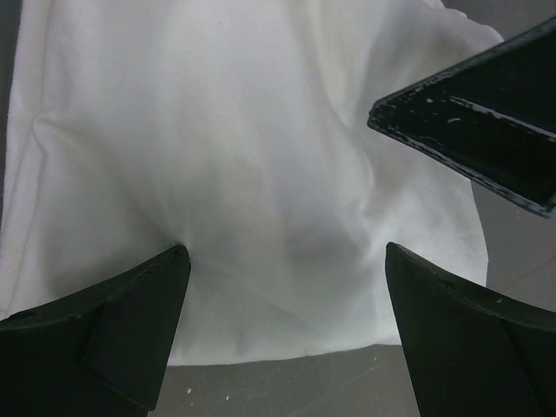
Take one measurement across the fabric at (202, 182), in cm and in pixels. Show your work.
Actual size ~ 22.6 cm
Opposite edges: (5, 182), (468, 182)
Size in pixels = 468 - 5 = 463 px
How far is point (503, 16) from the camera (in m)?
0.288
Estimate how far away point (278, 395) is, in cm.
18.6
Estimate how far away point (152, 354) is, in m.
0.110
